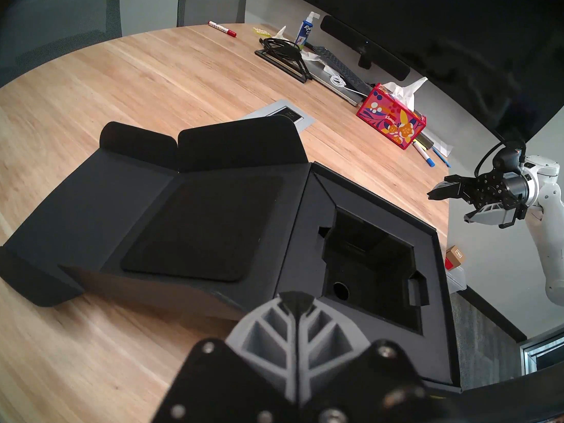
> If you read the photo like a line of English text, does the box at (380, 110) come before or after the middle?
After
> Pulling the black insert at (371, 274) toward the side edge of the photo it's closest to: left or right?
Right
> For someone behind the camera facing the same way, is the box at (380, 110) on their right-hand side?
Yes
> In a horizontally flipped, selfie-style version of this photo, is the black insert on the right or left?
Left
